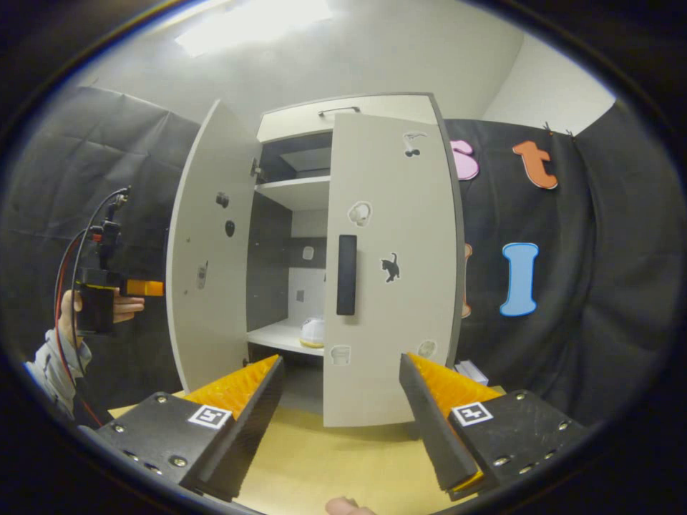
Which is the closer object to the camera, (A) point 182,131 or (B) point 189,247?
(B) point 189,247

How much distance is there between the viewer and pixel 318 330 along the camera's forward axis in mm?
510

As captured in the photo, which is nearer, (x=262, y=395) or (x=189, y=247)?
(x=262, y=395)

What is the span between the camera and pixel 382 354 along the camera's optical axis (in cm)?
39.0

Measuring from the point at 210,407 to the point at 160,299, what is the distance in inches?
41.87

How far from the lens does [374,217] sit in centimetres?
41.5

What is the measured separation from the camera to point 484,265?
0.76 metres

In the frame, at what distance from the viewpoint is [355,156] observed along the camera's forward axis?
422mm

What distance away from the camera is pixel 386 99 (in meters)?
0.50

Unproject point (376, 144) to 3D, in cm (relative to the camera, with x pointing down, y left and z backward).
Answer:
(-27.4, -7.1, -43.0)

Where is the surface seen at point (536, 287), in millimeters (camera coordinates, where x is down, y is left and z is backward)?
(124, -751, -652)

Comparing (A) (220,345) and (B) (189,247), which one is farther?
(A) (220,345)

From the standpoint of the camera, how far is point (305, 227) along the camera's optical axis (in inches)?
32.03

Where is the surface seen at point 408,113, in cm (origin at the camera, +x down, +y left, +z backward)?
(-43.9, -17.3, -48.3)

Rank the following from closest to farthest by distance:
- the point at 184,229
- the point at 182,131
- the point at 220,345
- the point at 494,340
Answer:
the point at 184,229 < the point at 220,345 < the point at 494,340 < the point at 182,131

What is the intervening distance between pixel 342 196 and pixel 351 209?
3.4 centimetres

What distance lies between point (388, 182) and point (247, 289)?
1.507 ft

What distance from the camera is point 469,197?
0.80 m

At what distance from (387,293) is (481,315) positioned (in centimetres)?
59.0

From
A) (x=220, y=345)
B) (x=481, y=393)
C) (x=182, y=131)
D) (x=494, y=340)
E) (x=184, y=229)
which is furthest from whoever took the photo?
(x=182, y=131)

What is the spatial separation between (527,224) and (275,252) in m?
0.96

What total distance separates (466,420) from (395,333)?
35.8cm

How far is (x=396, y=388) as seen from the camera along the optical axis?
1.258 ft
